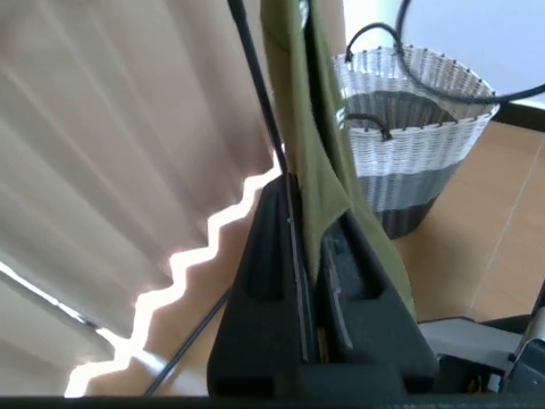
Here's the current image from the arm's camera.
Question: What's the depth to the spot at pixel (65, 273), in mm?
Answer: About 876 millimetres.

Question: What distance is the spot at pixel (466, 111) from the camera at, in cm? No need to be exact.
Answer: About 98 centimetres.

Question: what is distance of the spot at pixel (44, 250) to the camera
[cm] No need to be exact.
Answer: About 82 centimetres.

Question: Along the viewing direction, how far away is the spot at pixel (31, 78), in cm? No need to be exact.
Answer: About 67 centimetres.

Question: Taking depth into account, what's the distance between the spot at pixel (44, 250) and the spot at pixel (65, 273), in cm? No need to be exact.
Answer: About 9 centimetres.

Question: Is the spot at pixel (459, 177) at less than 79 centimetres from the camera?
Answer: No.

